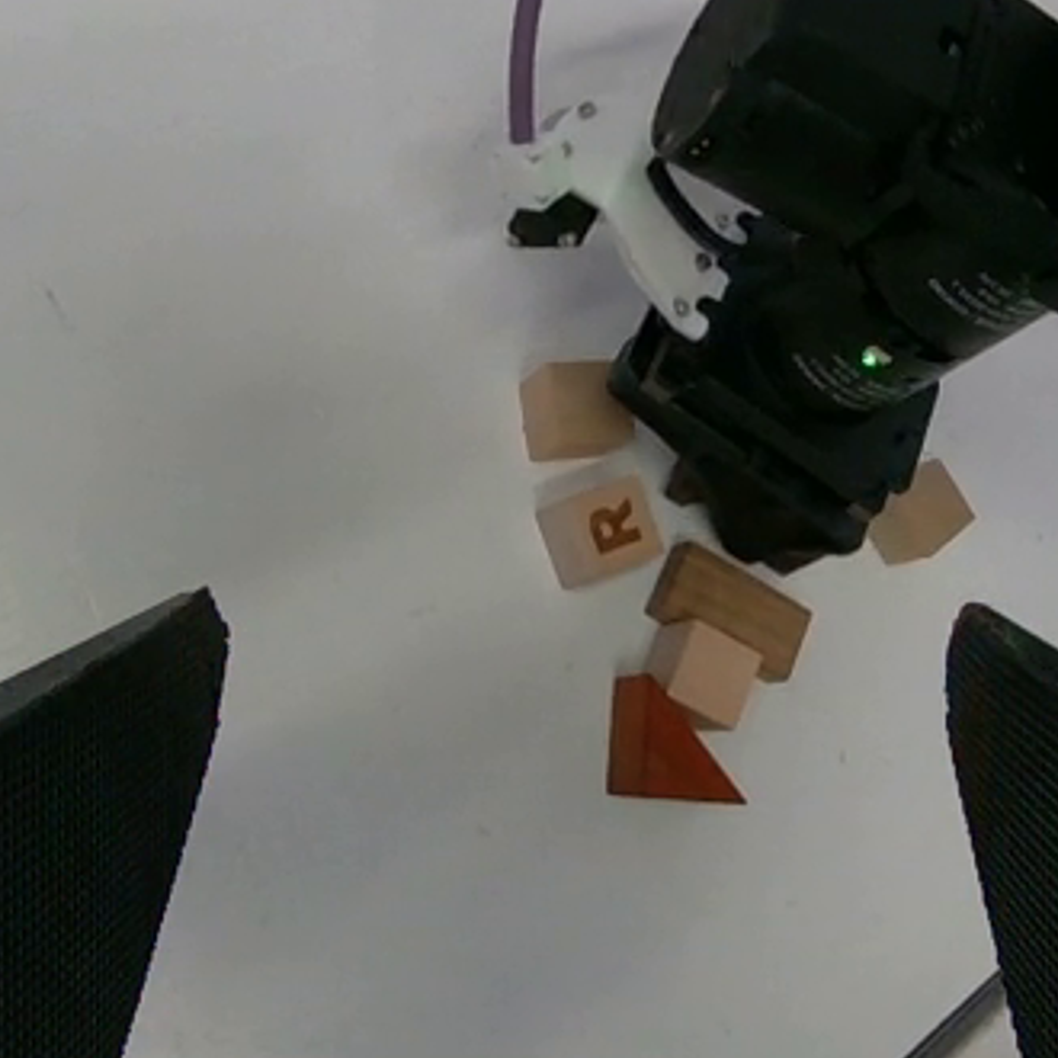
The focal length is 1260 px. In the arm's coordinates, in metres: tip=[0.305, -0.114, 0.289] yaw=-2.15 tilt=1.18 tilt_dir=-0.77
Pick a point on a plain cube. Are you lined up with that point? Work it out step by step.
Plain cube: at (706, 671)
Going straight down, the gripper lands at: (241, 730)
Error right in the image ≈ 0.153 m
Error up in the image ≈ 0.025 m
Image right, in the arm's axes = (cos(yaw), sin(yaw)) = (cos(-2.15), sin(-2.15)) = (-0.547, -0.837)
Image up, in the arm's axes = (-sin(yaw), cos(yaw)) = (0.837, -0.547)
Move = error right × image right + error up × image up = 0.153 × (-0.547, -0.837) + 0.025 × (0.837, -0.547) = (-0.063, -0.142) m
Goal = tip + move = (0.305, -0.114) + (-0.063, -0.142) = (0.242, -0.256) m
Length of the move = √((-0.063)² + (-0.142)²) = 0.155 m
Lined up (within 0.02 m)? 0.155 ≥ 0.02, so no
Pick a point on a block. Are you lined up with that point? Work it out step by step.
Block: at (700, 585)
Going straight down, the gripper lands at: (241, 730)
Error right in the image ≈ 0.157 m
Error up in the image ≈ 0.058 m
Image right, in the arm's axes = (cos(yaw), sin(yaw)) = (cos(-2.15), sin(-2.15)) = (-0.547, -0.837)
Image up, in the arm's axes = (-sin(yaw), cos(yaw)) = (0.837, -0.547)
Move = error right × image right + error up × image up = 0.157 × (-0.547, -0.837) + 0.058 × (0.837, -0.547) = (-0.037, -0.163) m
Goal = tip + move = (0.305, -0.114) + (-0.037, -0.163) = (0.268, -0.277) m
Length of the move = √((-0.037)² + (-0.163)²) = 0.167 m
Lined up (within 0.02 m)? 0.167 ≥ 0.02, so no
